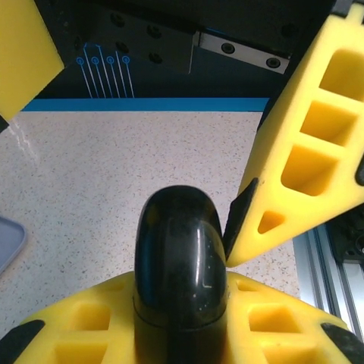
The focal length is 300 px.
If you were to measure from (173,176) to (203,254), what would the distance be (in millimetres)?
464

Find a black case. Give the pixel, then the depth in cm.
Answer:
(179, 242), 5.9 cm

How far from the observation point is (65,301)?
0.07 metres

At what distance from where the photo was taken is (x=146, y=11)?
11.2 cm

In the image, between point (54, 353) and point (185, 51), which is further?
point (185, 51)

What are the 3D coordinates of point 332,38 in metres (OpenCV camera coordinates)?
(0.033, -0.032, 0.065)

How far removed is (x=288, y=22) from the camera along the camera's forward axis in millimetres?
96

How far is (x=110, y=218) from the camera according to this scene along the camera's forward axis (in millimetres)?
469

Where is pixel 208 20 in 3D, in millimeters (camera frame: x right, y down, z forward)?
(10, -59, 107)

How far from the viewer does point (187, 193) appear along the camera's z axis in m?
0.07

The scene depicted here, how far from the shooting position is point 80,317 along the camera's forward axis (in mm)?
66

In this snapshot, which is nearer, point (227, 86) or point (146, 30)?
point (146, 30)

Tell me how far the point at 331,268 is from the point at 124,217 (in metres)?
0.30

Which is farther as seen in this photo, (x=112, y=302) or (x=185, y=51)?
(x=185, y=51)

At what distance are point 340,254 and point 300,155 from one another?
382 millimetres

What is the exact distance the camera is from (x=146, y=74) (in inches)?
26.67

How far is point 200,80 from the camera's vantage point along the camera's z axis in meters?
0.67

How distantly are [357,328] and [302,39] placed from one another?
0.36 m
